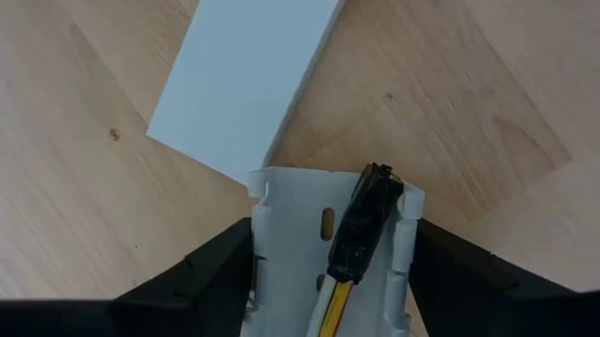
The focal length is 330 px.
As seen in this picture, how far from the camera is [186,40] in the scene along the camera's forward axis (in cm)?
13.0

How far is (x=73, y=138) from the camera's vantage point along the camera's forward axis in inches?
5.70

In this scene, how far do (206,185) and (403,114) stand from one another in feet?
0.28

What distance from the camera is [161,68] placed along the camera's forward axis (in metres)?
0.14

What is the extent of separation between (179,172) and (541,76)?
146 mm

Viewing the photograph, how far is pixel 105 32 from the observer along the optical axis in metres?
0.14

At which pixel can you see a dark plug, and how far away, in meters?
[368, 223], 0.092 meters

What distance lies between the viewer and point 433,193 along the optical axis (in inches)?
4.97

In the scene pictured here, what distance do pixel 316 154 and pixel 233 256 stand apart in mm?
65

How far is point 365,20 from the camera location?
0.410 ft

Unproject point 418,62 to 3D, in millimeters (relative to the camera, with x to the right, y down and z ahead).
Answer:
(45, -40, 124)

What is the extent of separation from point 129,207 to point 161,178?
21 mm

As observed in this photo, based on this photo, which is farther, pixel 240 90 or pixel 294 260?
pixel 240 90

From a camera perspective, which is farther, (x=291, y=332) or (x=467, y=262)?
(x=291, y=332)

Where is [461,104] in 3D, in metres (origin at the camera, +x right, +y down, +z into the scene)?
(0.061, -0.024, 0.123)

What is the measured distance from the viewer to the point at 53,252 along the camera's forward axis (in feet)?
0.49

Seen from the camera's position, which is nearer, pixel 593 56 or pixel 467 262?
pixel 467 262

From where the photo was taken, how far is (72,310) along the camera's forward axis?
3.4 centimetres
